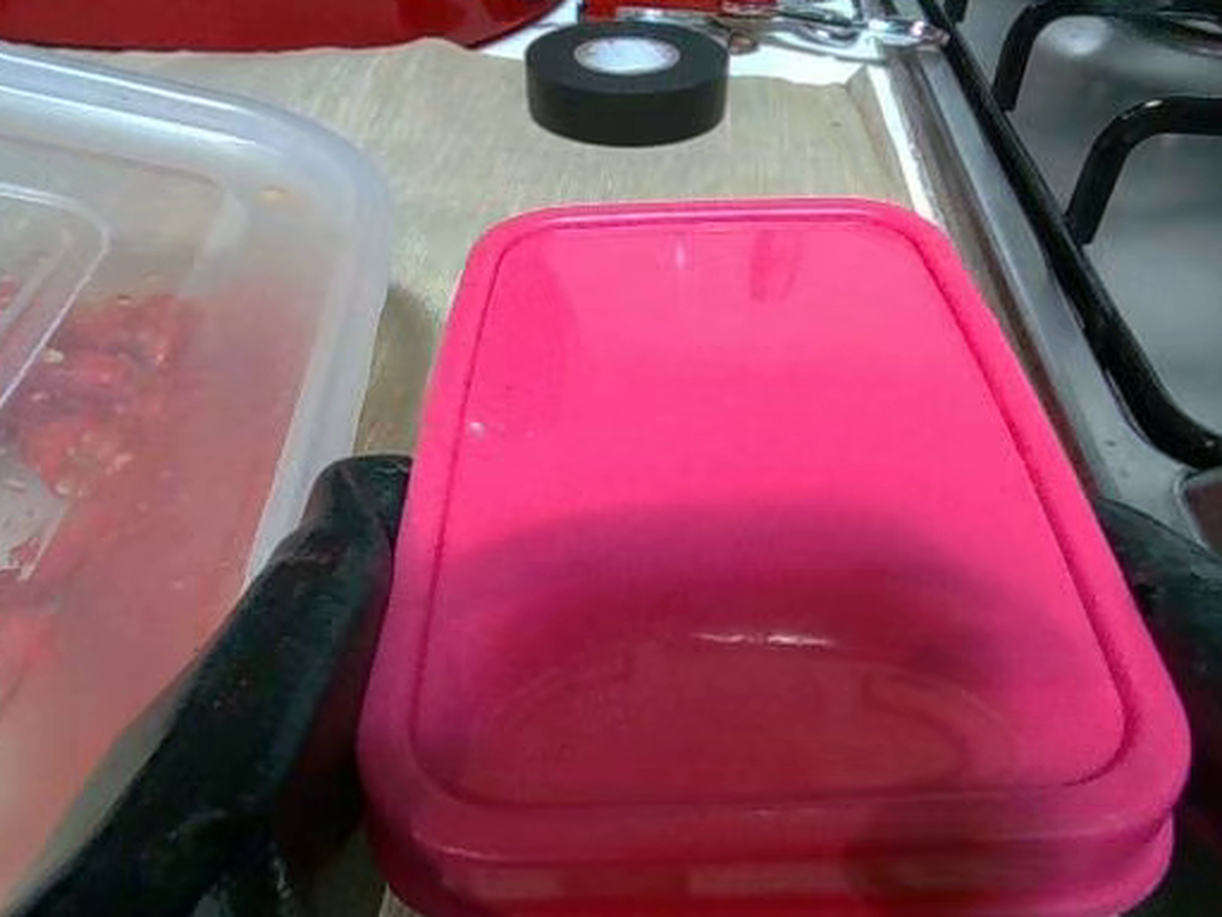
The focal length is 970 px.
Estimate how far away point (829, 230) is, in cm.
11.8
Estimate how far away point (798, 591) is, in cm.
7.5
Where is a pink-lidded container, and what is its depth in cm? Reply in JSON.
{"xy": [769, 705], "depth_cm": 6.7}
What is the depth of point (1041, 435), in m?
0.09
